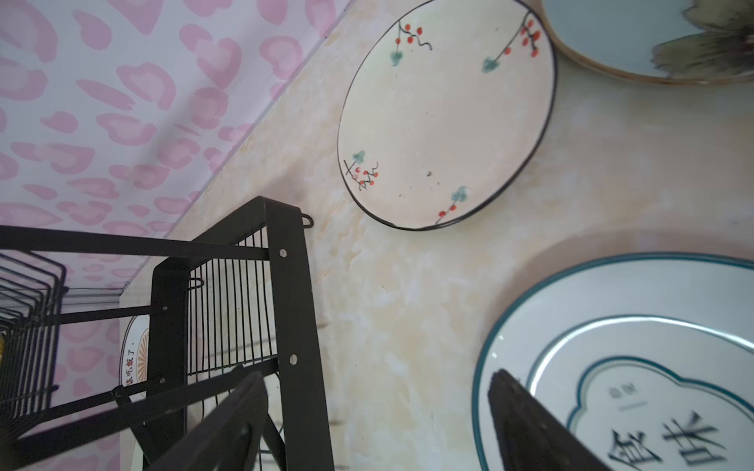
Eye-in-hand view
Query: the 3d offset from hand to the sprig plate at (445, 118) in hand frame
1: 2.7 in right, 2.7 in down and 7.9 in forward
2: 2.7 in right, 2.7 in up and 7.9 in forward
3: 2.7 in left, 2.7 in up and 7.9 in forward
4: 2.7 in left, 2.7 in down and 7.9 in forward
Result: 2: 2.7 in right, 2.7 in up and 7.9 in forward
